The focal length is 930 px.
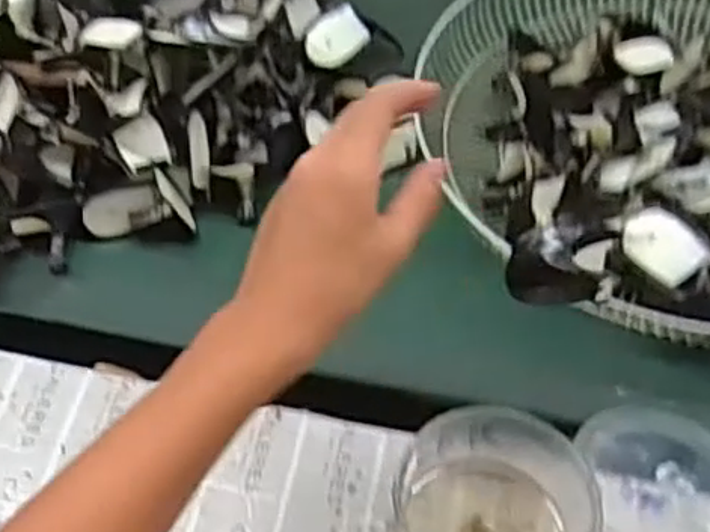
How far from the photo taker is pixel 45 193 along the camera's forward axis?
751mm

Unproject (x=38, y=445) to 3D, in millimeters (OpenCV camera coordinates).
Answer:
(-227, 128, 632)

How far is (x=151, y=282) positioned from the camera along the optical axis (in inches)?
30.38

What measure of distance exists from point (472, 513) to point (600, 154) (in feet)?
1.050

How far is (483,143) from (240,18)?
233mm

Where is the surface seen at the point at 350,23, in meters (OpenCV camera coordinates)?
(-0.008, -0.222, 0.881)

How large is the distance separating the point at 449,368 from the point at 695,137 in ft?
0.898

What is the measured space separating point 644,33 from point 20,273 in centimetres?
58.9

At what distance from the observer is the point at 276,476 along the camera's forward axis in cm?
62.4

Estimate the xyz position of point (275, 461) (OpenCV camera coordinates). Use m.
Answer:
(-0.056, 0.135, 0.630)

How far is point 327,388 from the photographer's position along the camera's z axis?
2.195ft

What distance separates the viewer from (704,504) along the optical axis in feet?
2.081

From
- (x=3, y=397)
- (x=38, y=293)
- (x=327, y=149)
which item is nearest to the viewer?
(x=327, y=149)

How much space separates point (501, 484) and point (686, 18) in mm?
505

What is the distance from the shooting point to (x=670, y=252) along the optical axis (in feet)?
2.373

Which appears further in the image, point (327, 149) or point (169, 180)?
point (169, 180)

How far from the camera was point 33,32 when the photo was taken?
30.67 inches

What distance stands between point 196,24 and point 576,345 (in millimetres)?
399

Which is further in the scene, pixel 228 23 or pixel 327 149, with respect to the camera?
pixel 228 23

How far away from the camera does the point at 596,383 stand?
2.444ft

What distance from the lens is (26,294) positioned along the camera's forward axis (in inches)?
29.10

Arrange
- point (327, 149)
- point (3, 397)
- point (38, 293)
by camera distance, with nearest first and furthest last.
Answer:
point (327, 149) < point (3, 397) < point (38, 293)
